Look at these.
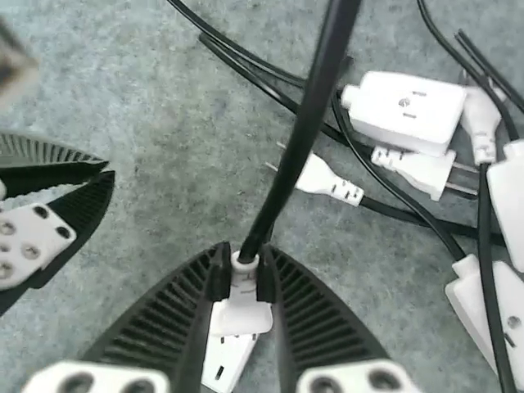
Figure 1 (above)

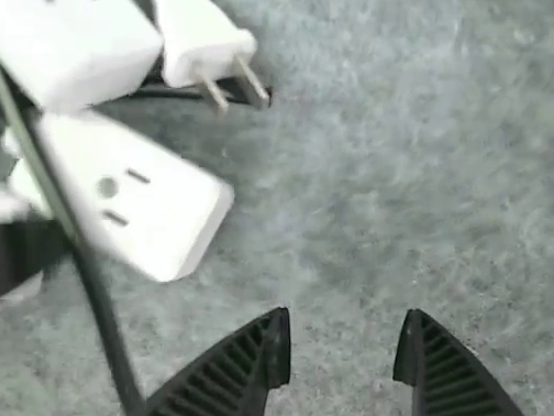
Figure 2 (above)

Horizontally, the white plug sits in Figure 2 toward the left.
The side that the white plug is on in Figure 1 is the right.
